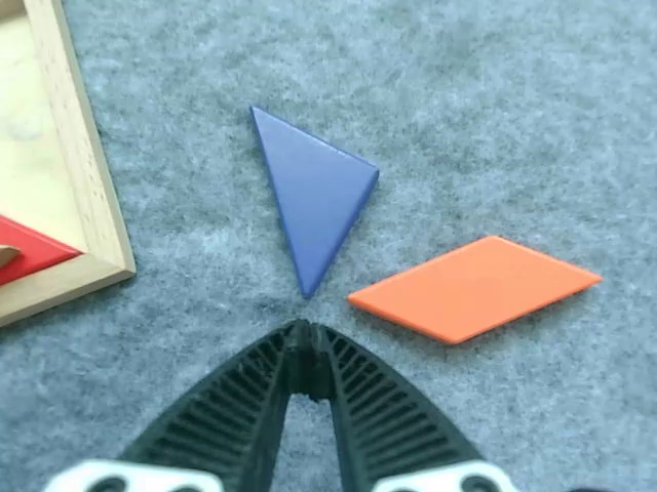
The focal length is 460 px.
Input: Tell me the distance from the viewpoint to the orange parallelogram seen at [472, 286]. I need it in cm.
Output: 13.5 cm
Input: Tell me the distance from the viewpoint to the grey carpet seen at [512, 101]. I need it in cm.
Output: 15.6 cm
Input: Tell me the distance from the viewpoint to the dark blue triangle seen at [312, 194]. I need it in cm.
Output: 14.3 cm
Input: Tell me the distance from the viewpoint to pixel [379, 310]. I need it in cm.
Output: 13.4 cm
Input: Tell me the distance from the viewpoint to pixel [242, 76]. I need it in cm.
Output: 16.0 cm
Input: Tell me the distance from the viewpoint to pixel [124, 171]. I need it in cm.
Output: 15.5 cm
